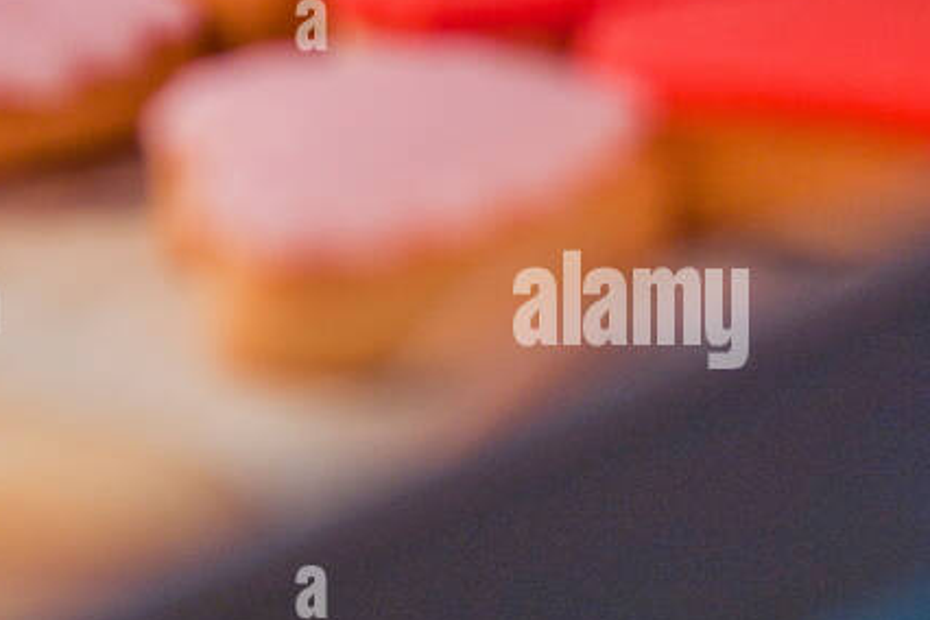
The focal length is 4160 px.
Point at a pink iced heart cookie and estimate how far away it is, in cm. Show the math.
Location: (387, 193)
Edges: (164, 217), (649, 169)
Apparent size = sqrt((649 - 164)**2 + (217 - 169)**2) = 487 px
Actual size ~ 4.3 cm
Depth = focal length * actual size / apparent size = 4160 * 4.3 / 487 = 36.7 cm
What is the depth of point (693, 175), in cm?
38.2
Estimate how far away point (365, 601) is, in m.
0.340
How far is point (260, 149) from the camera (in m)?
0.371
